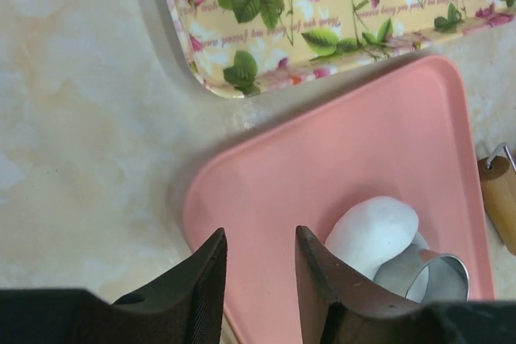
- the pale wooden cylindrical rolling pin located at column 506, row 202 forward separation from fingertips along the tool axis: 8.8 centimetres.
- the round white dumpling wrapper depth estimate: 20.2 centimetres.
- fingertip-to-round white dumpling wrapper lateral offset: Right by 6.5 centimetres.
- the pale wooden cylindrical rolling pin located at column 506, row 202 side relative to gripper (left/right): Right.
